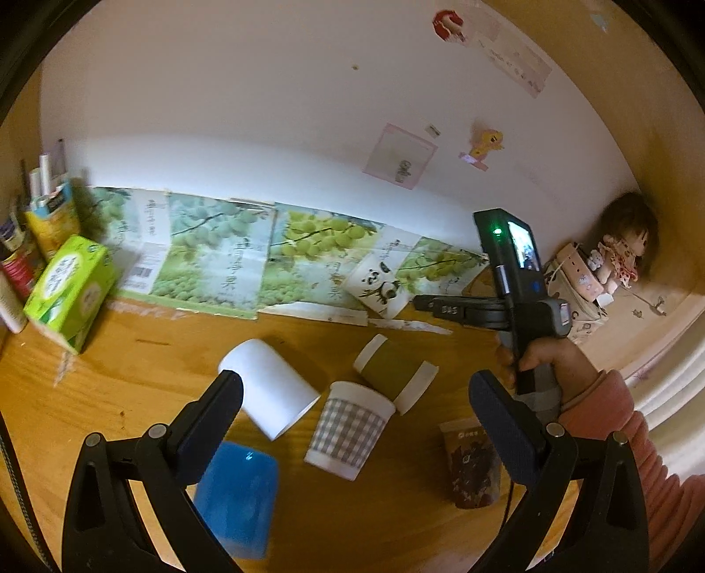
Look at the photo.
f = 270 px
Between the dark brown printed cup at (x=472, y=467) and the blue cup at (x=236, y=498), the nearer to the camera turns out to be the blue cup.
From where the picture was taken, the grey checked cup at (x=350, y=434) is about 21.6 cm away.
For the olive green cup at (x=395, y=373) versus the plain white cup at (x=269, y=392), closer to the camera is the plain white cup.
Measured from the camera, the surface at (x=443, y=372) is 37.0 cm away.
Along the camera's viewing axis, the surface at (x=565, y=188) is 31.9 cm out.
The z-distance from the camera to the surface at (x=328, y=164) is 28.8 cm.
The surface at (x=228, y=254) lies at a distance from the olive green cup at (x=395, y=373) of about 28.1 cm.
